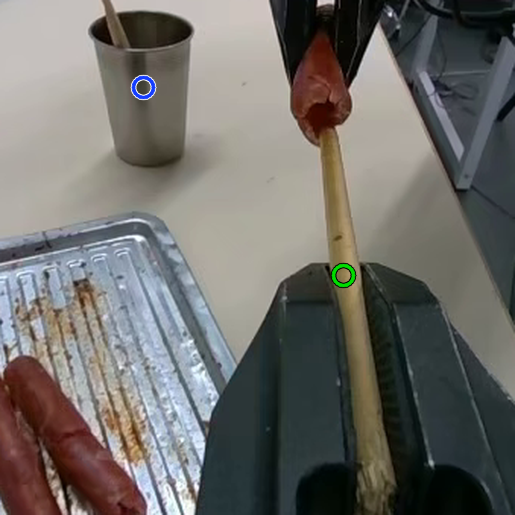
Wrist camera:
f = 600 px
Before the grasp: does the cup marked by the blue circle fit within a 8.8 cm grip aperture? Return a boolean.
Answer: True
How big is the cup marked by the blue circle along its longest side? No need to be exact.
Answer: Estimated 10 cm.
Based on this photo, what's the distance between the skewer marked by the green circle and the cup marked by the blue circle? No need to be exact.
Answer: It's about 31 cm.
